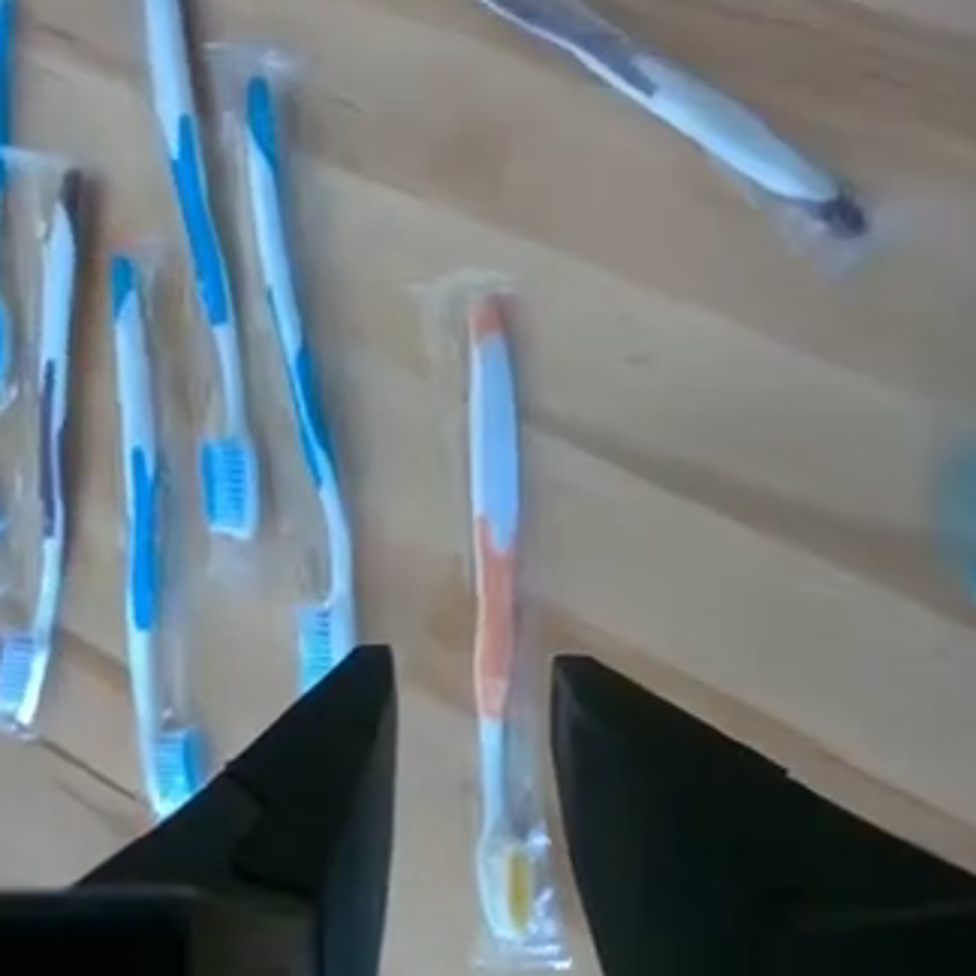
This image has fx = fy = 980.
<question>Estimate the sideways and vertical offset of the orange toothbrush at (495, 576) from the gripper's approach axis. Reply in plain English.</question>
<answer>It's 2.2 cm right and 6.0 cm down.</answer>
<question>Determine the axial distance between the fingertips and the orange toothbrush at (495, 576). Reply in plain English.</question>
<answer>Close to 17.3 cm.</answer>
